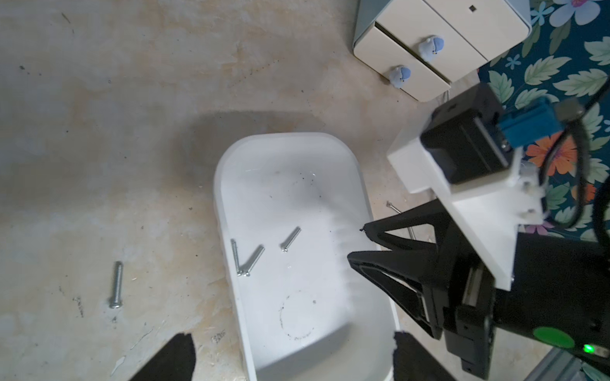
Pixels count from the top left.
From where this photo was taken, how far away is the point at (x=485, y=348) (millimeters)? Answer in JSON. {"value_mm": 140}
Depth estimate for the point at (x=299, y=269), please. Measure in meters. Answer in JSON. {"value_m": 0.295}
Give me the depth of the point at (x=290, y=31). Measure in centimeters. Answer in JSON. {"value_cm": 37.3}
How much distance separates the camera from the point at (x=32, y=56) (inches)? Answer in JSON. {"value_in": 9.0}
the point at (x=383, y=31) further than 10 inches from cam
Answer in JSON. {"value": true}
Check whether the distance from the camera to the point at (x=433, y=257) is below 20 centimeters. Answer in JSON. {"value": true}
